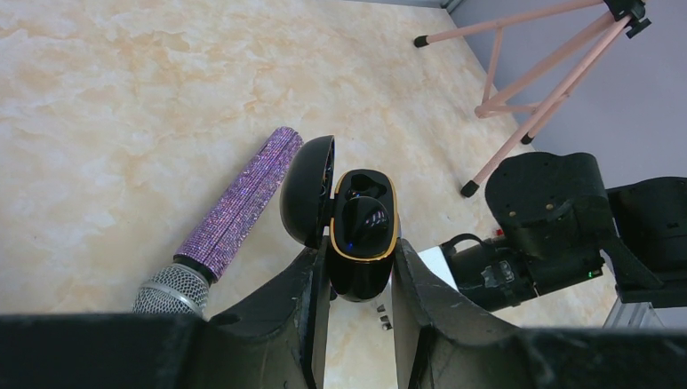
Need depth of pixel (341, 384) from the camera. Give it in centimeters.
From the viewpoint of this photo, pixel (341, 384) is 36.5 cm away.
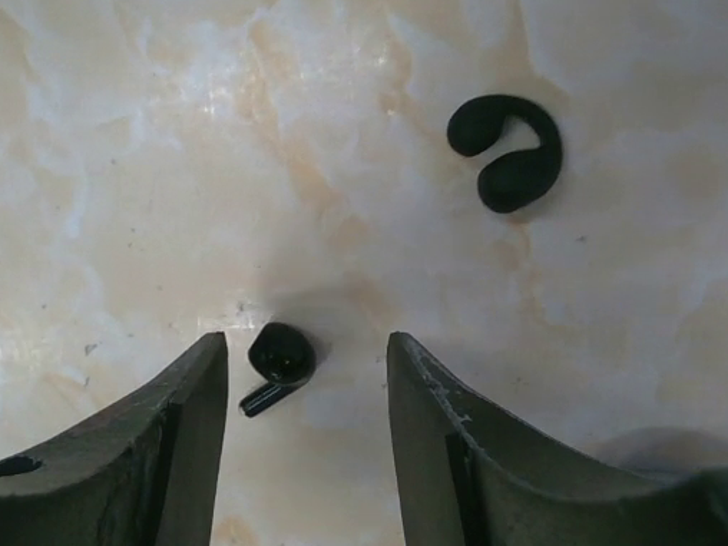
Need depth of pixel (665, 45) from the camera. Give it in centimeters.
From the viewpoint of this photo, pixel (665, 45) is 13.6 cm away.
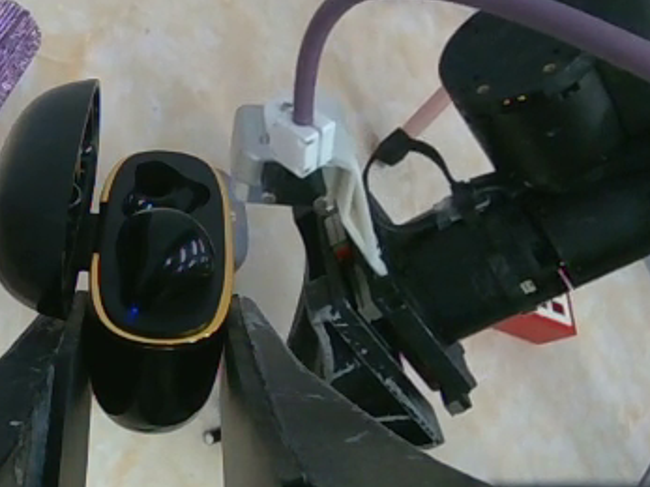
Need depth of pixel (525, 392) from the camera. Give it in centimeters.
From the viewpoint of this photo, pixel (525, 392) is 63.9 cm away.
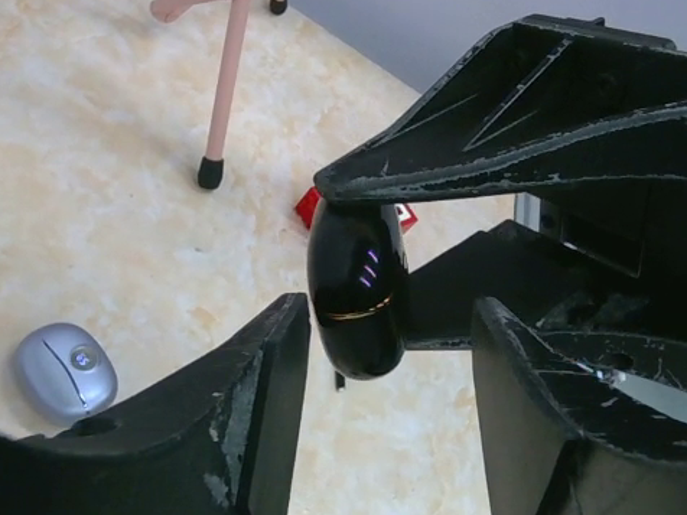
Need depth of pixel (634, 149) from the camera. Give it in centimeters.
From the viewpoint of this photo, pixel (634, 149) is 13.7 cm away.
